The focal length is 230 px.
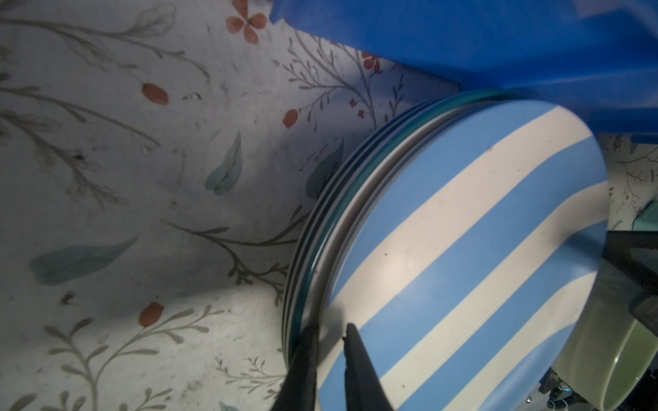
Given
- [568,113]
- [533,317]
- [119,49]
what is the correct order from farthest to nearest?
[533,317] → [568,113] → [119,49]

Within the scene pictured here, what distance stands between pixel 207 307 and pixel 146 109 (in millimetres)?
82

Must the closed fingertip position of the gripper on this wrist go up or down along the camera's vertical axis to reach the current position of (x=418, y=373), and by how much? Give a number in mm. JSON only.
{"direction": "down", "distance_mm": 36}

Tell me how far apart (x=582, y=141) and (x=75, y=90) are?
217 millimetres

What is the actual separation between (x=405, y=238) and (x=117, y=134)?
0.380ft

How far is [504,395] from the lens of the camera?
16.3cm

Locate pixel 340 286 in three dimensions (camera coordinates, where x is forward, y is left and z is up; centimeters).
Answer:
(9.0, -0.5, -3.0)

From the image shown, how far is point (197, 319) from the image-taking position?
109mm

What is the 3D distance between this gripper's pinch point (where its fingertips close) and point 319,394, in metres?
0.025

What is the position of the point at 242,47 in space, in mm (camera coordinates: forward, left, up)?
(90, 34, 57)

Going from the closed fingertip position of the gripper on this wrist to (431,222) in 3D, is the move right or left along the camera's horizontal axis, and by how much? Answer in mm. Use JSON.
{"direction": "right", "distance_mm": 47}

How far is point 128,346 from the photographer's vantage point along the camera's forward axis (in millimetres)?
100

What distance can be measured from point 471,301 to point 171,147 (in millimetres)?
163

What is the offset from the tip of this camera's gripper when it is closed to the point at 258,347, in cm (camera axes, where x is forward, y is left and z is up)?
(3.2, 3.8, -2.2)

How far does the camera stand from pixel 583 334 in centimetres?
19.2

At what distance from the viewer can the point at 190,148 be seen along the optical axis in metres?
0.091

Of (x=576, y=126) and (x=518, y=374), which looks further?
(x=518, y=374)

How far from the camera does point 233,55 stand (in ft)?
0.293

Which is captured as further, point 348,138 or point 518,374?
point 518,374

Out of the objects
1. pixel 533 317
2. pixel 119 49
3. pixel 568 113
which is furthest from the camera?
pixel 533 317

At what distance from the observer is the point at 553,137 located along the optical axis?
4.44 inches

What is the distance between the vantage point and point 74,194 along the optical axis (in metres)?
0.081

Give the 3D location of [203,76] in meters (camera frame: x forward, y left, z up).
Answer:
(0.087, 0.047, 0.046)

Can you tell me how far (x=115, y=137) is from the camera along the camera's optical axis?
0.081 metres

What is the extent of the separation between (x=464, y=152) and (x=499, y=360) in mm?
142

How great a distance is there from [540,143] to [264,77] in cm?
13.3

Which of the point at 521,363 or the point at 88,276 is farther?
the point at 521,363
